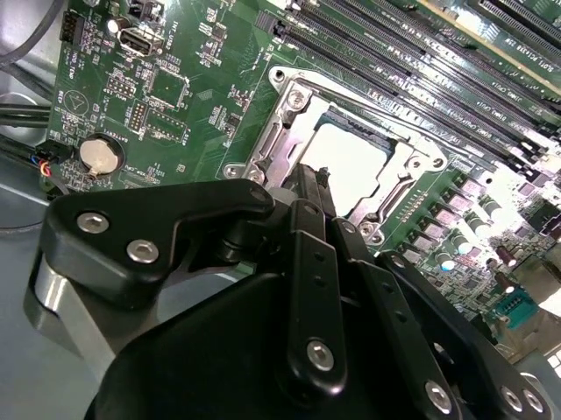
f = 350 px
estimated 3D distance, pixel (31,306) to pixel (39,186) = 15.2 cm.
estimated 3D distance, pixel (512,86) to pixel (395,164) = 6.2 cm.
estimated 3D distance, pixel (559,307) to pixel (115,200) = 23.1 cm.
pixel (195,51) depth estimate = 15.9 cm.
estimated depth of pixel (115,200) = 8.0 cm.
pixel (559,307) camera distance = 19.1 cm.
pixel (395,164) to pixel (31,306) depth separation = 9.9 cm.
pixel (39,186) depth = 20.0 cm.
